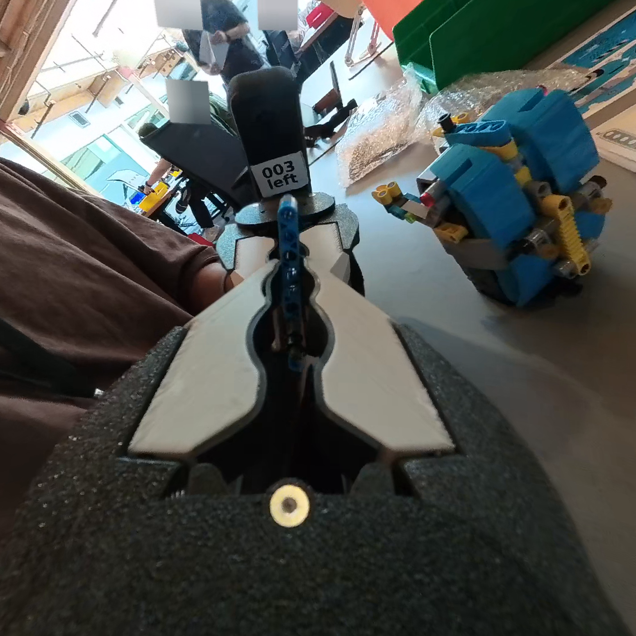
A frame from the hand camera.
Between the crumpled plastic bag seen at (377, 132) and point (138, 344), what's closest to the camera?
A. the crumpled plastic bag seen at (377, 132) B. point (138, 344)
B.
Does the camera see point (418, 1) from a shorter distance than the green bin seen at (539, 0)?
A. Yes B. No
B.
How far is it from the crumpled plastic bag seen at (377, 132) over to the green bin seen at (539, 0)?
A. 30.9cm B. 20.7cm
B.
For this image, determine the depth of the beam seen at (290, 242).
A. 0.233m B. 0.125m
B.
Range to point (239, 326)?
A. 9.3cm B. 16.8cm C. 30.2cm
A.
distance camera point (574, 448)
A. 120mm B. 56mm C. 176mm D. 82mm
C.
